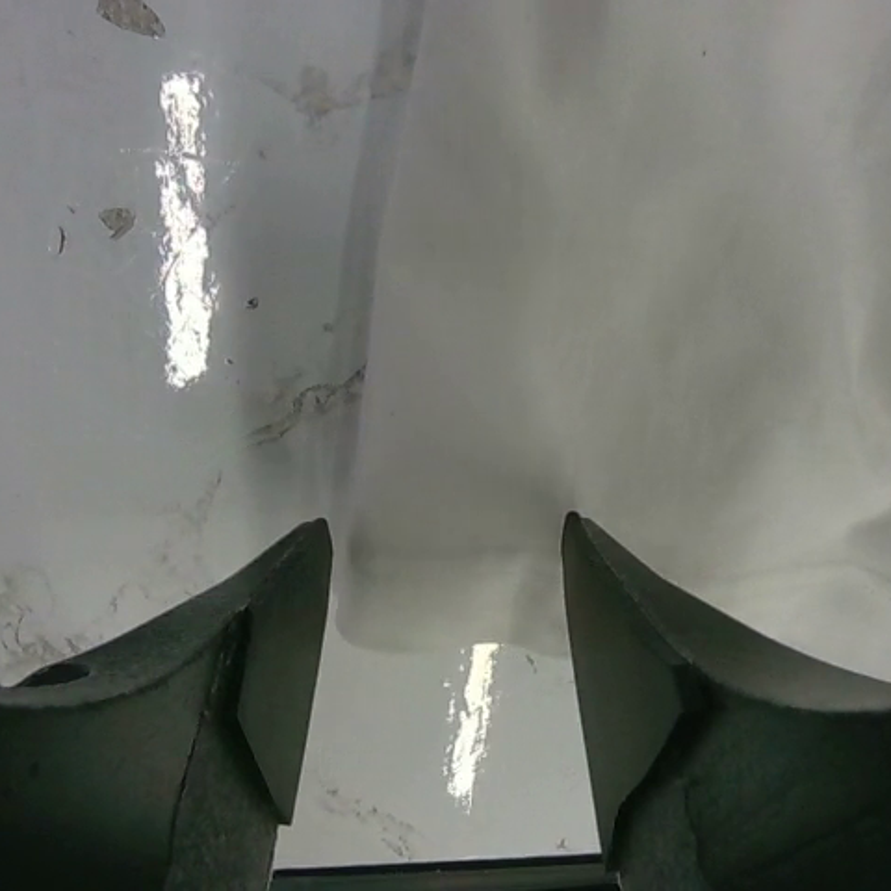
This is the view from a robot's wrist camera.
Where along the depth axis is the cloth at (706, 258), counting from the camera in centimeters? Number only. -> 14.3
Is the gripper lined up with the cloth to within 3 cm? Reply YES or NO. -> NO
